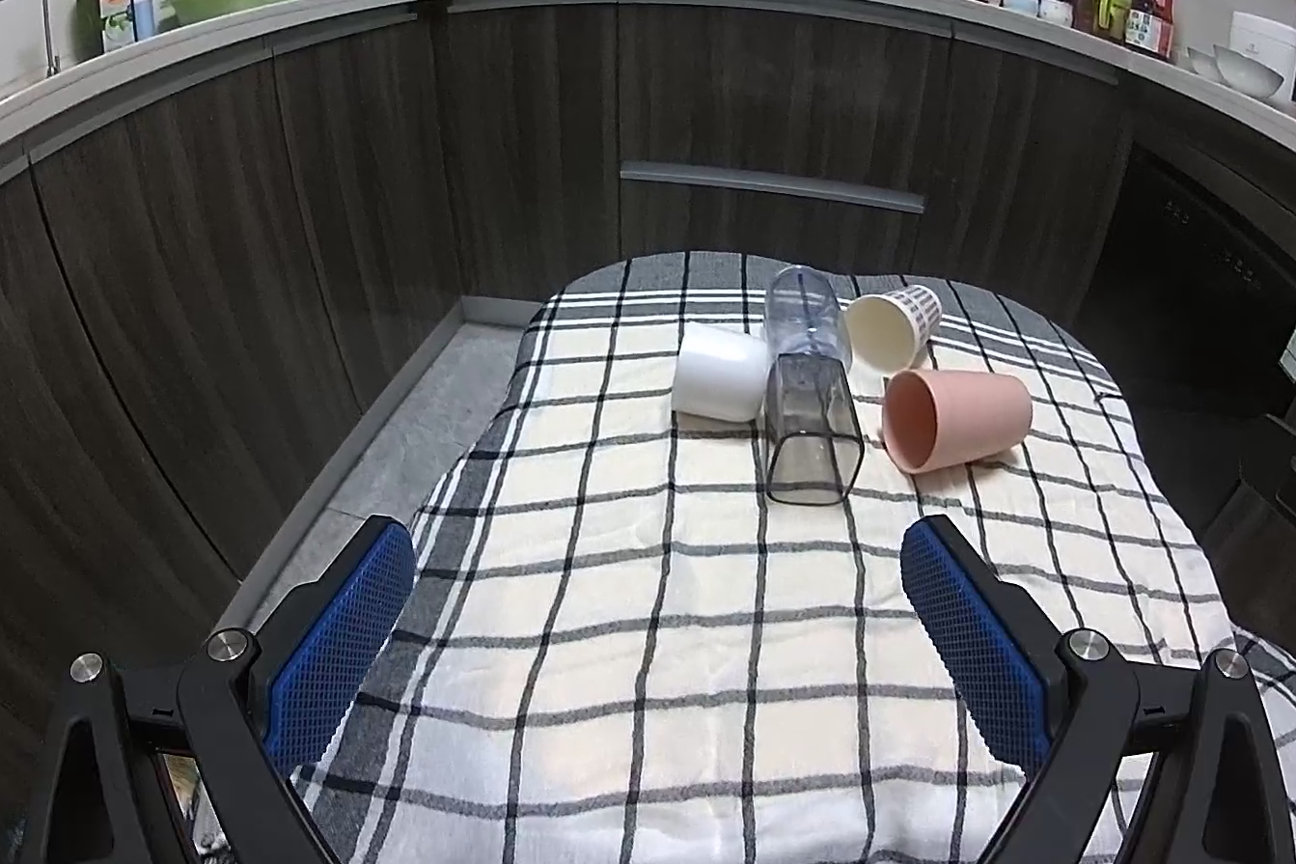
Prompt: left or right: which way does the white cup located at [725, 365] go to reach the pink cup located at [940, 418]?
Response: right

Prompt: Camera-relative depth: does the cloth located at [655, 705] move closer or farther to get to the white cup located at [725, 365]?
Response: farther

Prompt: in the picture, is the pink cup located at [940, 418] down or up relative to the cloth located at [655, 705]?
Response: up

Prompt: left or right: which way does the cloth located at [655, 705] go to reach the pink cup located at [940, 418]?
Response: right

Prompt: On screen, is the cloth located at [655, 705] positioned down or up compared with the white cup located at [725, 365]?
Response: down

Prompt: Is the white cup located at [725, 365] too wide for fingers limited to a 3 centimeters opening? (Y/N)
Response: Y

